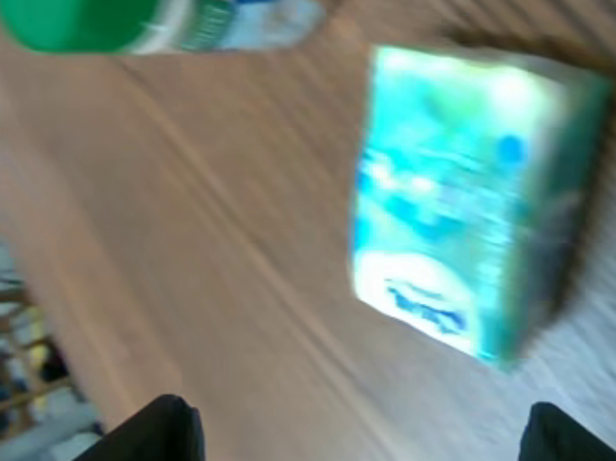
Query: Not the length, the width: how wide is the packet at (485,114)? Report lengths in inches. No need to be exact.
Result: 2 inches
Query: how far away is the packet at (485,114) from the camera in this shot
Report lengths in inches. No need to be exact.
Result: 5 inches
